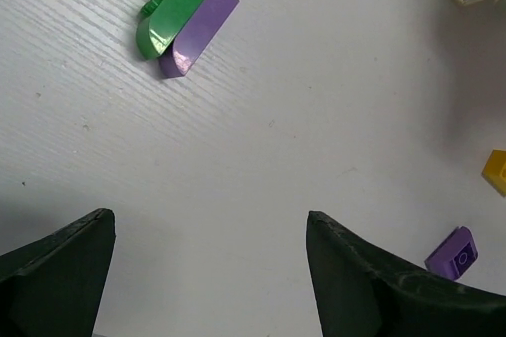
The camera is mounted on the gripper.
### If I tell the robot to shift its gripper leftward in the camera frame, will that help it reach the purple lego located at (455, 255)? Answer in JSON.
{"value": "no"}

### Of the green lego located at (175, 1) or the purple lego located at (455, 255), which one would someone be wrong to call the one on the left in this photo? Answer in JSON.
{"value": "the purple lego"}

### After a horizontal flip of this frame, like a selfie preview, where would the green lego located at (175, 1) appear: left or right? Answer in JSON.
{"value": "right"}

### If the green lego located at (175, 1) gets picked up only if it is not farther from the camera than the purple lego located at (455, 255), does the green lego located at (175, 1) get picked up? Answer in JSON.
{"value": "yes"}

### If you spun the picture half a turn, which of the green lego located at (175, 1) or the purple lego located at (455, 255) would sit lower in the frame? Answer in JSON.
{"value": "the green lego"}

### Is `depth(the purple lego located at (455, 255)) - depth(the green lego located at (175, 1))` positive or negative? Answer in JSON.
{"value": "positive"}

